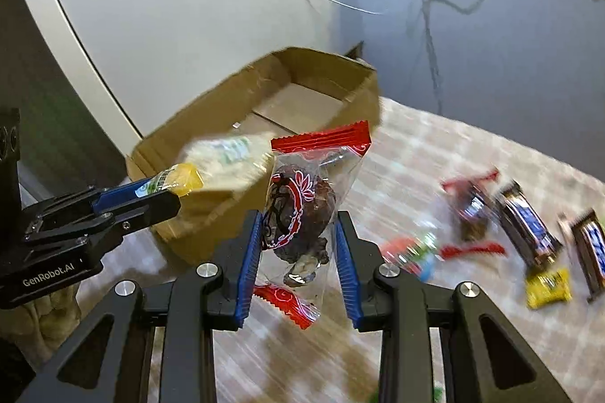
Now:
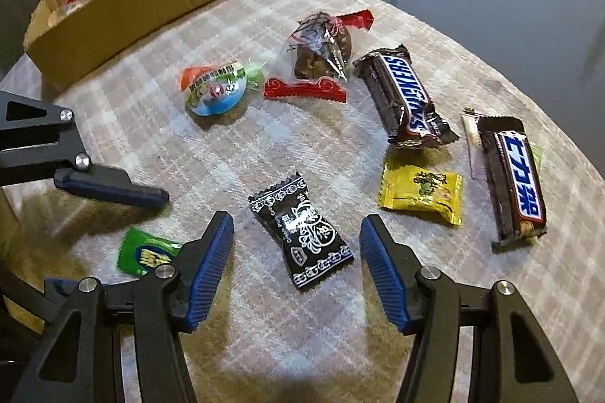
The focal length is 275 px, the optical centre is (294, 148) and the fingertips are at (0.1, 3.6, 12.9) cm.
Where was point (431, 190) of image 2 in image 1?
[553, 284]
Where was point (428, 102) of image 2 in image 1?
[545, 228]
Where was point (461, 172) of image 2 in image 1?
[566, 265]
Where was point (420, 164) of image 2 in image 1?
[544, 270]
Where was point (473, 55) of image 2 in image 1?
[550, 159]
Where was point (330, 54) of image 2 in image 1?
[488, 220]
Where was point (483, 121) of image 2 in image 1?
[574, 225]
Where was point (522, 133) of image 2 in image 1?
[596, 220]
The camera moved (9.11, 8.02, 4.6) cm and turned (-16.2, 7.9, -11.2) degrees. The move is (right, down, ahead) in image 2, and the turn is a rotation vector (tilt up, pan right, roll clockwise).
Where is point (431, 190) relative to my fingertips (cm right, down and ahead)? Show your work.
Match in image 1: (553, 284)
Lens distortion: too large to triangulate
Depth by eye ≈ 12.2 cm
Right of the camera ≈ 6.7 cm
Down from the camera ≈ 2.0 cm
Offset = (right, down, depth) − fingertips = (6.7, 2.0, 12.2) − (0.1, 3.6, 12.9) = (6.6, -1.6, -0.7) cm
Between the fingers? no
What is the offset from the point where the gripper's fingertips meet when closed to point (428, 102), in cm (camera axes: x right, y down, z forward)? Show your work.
Match in image 1: (545, 228)
Lens distortion: too large to triangulate
Depth by eye ≈ 13.9 cm
Right of the camera ≈ 7.5 cm
Down from the camera ≈ -2.6 cm
Offset = (right, down, depth) − fingertips = (7.5, -2.6, 13.9) − (0.1, 3.6, 12.9) = (7.4, -6.2, 1.0) cm
Between the fingers? no
